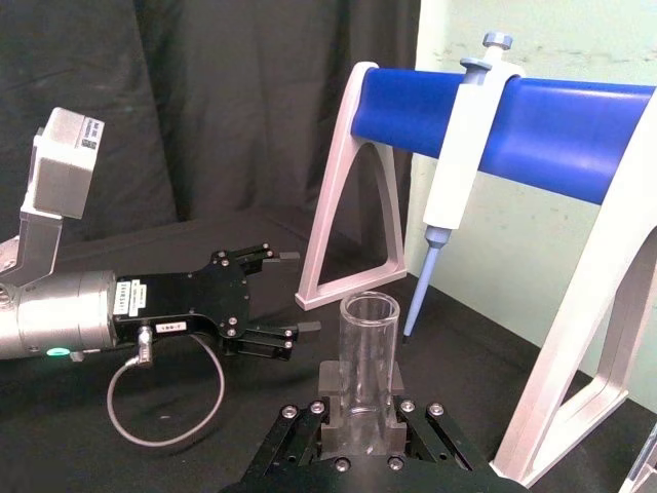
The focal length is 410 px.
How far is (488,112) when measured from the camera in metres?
0.28

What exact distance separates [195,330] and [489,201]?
0.66 meters

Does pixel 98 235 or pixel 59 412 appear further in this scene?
pixel 98 235

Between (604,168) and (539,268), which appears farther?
(539,268)

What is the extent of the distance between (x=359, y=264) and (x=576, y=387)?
310 millimetres

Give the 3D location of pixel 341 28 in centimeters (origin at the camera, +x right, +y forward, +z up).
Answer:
(2.4, 71.0, 38.7)

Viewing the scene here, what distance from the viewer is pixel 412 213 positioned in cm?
95.9

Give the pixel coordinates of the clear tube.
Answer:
(369, 350)

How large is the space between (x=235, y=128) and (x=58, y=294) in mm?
504

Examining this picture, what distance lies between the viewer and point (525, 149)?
0.903ft

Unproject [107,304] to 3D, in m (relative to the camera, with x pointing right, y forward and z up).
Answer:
(-0.151, 0.276, -0.039)

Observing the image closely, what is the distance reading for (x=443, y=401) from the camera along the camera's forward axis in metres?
0.38

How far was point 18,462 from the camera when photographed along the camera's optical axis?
0.31 m

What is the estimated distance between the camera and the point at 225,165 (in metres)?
0.73

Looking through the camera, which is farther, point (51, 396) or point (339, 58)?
point (339, 58)

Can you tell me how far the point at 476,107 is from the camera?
0.896 ft

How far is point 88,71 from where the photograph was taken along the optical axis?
0.56m
